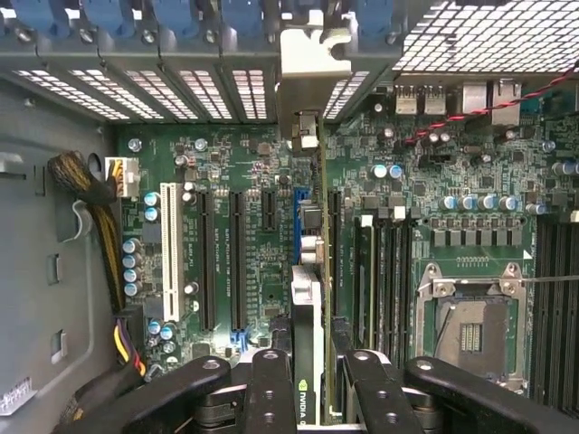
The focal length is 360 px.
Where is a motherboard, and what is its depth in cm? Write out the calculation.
Location: (432, 216)
Edges: (123, 245), (536, 254)
Span in the image = √((536 − 123)² + (254 − 245)²) = 413 px
Actual span ≈ 27.1 cm
Distance from the camera = focal length × actual span ÷ span in the image = 360 × 27.1 ÷ 413 = 23.6 cm
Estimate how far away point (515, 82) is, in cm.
20.2
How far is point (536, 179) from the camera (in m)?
0.23
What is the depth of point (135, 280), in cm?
22.2
